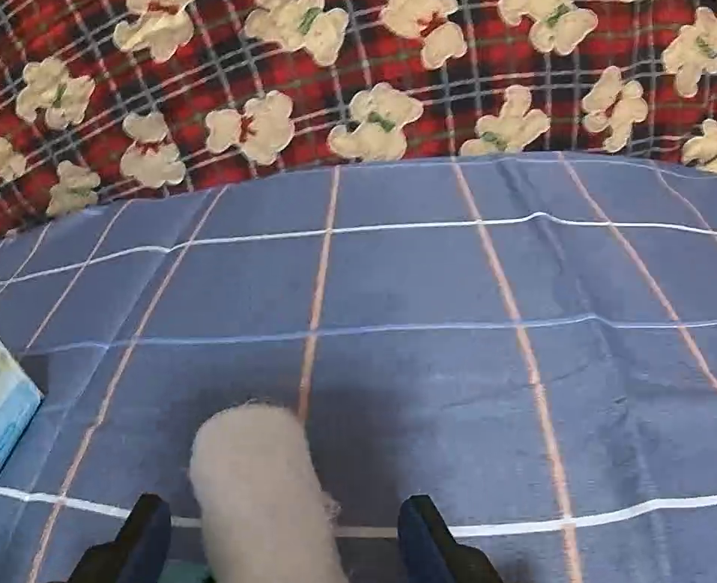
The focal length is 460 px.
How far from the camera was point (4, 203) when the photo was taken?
348mm

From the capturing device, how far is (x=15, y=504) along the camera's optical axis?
0.439 feet

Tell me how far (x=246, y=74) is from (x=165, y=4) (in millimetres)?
84

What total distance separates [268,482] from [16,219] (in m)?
0.422

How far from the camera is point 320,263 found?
9.65 inches

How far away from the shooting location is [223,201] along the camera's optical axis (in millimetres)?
329

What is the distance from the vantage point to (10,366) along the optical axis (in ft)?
0.525

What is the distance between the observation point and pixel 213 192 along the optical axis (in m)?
0.346

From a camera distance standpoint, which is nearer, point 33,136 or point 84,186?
point 33,136

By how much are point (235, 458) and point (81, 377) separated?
0.418 ft

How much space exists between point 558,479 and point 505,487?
0.062ft

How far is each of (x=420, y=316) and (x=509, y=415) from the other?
63 millimetres

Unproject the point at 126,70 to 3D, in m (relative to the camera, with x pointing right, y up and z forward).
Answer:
(-0.165, 0.180, 0.294)

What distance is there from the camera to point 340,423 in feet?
0.518

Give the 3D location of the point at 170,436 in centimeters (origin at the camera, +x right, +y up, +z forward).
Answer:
(-7.1, -5.4, 15.9)

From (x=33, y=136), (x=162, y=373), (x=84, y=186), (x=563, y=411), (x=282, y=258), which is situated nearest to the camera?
(x=563, y=411)

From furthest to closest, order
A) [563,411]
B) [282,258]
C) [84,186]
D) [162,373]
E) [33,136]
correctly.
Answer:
[84,186]
[33,136]
[282,258]
[162,373]
[563,411]

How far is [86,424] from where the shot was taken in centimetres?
16.7

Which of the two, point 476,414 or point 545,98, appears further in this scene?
point 545,98

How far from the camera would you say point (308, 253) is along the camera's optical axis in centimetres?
25.4

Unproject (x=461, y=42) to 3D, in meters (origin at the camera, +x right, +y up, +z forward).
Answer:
(0.082, 0.187, 0.302)

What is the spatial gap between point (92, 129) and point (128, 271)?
0.501 ft

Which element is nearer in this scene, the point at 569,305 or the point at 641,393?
the point at 641,393
